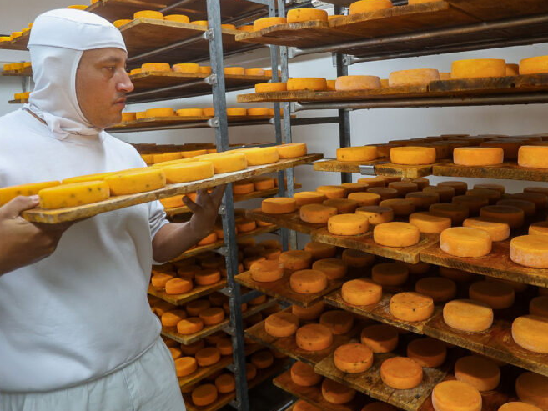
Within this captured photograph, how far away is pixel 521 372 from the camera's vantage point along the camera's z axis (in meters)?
1.67

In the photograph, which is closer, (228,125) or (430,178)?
(430,178)

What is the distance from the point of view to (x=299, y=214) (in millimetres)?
1992

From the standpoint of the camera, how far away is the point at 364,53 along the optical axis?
232cm

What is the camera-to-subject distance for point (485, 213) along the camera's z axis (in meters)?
1.66

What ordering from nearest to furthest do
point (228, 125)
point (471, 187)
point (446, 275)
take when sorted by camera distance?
point (446, 275) → point (471, 187) → point (228, 125)

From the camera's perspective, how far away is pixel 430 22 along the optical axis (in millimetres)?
1607

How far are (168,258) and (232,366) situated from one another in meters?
1.34

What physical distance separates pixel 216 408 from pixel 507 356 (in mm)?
2139

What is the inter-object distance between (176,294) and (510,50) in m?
2.55

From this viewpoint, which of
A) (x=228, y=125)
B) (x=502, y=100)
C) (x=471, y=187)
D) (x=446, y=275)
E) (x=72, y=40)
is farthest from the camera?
(x=228, y=125)

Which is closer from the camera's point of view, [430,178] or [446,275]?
[446,275]

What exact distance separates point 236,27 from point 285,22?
1.49m

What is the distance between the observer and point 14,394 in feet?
4.31

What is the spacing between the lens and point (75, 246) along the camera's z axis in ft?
4.30

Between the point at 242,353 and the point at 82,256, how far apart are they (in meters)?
1.72

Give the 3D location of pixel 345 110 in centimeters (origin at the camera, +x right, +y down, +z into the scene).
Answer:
(43, -56, 242)

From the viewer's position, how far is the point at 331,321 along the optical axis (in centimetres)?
203

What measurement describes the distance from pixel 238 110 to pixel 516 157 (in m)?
2.00

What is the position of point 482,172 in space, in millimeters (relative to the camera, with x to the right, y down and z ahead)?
(700, -112, 1348)

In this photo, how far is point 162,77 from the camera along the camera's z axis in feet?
8.83

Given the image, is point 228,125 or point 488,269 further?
point 228,125

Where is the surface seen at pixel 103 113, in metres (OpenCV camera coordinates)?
(-0.56, -0.30, 1.38)
